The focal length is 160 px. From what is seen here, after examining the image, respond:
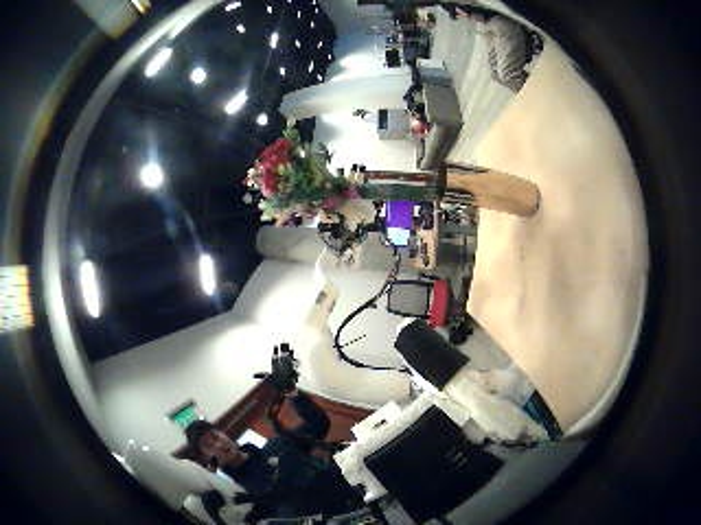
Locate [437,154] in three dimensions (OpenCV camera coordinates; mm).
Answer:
(1714, -1956, 2533)

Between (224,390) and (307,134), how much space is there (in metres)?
5.345

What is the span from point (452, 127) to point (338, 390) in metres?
3.175

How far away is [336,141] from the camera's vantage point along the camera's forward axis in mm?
3703

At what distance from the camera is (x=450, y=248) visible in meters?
2.123

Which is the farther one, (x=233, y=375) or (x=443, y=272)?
(x=443, y=272)

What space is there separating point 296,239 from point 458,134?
10.373 ft

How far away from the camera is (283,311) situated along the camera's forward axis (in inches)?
85.18

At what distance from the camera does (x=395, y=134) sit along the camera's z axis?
318.7cm

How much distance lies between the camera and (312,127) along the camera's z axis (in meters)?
3.779

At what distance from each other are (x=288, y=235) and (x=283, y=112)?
9.517 feet

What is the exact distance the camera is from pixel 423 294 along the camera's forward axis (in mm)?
1862

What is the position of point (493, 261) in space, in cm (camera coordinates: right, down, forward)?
(53.6, 1.0, 47.1)

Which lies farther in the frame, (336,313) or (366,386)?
(336,313)

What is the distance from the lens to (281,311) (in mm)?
2169

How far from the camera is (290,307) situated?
2207 millimetres

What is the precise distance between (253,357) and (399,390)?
72.52 inches

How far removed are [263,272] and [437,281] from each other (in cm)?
269.8

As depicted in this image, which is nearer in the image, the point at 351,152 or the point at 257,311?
the point at 257,311

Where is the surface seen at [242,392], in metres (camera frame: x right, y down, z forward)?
(-0.951, 1.238, 1.089)

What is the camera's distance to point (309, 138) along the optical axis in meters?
3.819

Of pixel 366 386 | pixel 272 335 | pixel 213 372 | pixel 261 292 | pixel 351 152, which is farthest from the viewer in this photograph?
pixel 351 152

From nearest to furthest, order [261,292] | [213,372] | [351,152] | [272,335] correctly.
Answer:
1. [213,372]
2. [272,335]
3. [261,292]
4. [351,152]
